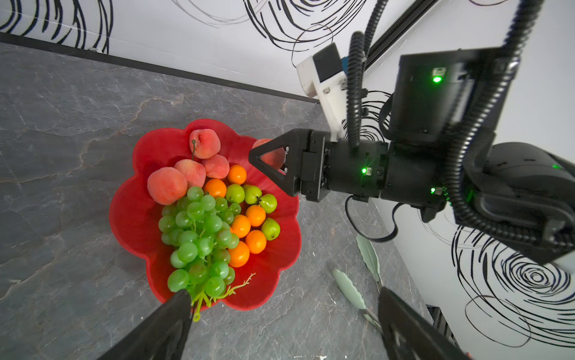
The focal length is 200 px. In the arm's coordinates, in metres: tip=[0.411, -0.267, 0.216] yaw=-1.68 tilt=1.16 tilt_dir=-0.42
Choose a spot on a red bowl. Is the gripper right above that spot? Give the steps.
Red bowl: at (162, 146)
Where the gripper would land: (178, 317)
Offset right in the image ≈ -0.077 m
Offset up in the image ≈ 0.173 m
Image right, in the arm's axes = (cos(yaw), sin(yaw)) = (cos(-1.68), sin(-1.68)) = (-0.109, -0.994)
Image up, in the arm's axes = (-sin(yaw), cos(yaw)) = (0.994, -0.109)
Move = offset right × image right + offset up × image up = -0.077 × (-0.109, -0.994) + 0.173 × (0.994, -0.109) = (0.180, 0.058) m
Target = tip + move = (0.411, -0.267) + (0.180, 0.058) = (0.591, -0.209) m
Distance to move = √(0.180² + 0.058²) = 0.189 m
Lined up (within 0.02 m)? 0.189 ≥ 0.02, so no
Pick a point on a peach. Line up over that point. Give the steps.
Peach: at (166, 180)
Where the gripper would land: (178, 317)
Offset right in the image ≈ -0.060 m
Offset up in the image ≈ 0.119 m
Image right, in the arm's axes = (cos(yaw), sin(yaw)) = (cos(-1.68), sin(-1.68)) = (-0.109, -0.994)
Image up, in the arm's axes = (-sin(yaw), cos(yaw)) = (0.994, -0.109)
Move = offset right × image right + offset up × image up = -0.060 × (-0.109, -0.994) + 0.119 × (0.994, -0.109) = (0.125, 0.047) m
Target = tip + move = (0.411, -0.267) + (0.125, 0.047) = (0.536, -0.220) m
Distance to move = √(0.125² + 0.047²) = 0.134 m
Already lined up (within 0.02 m)? 0.134 ≥ 0.02, so no
